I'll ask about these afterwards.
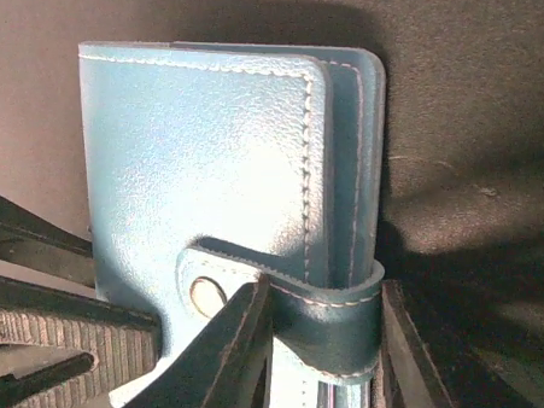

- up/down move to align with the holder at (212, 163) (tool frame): 2.4 cm up.
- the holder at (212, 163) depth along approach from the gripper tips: 1.5 cm.
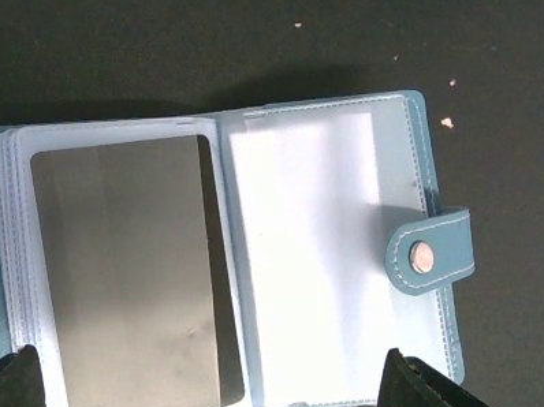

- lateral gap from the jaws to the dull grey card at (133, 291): 2.8 cm left.
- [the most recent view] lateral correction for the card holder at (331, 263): Right.
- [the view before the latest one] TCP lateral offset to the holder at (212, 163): 2.4 cm left.
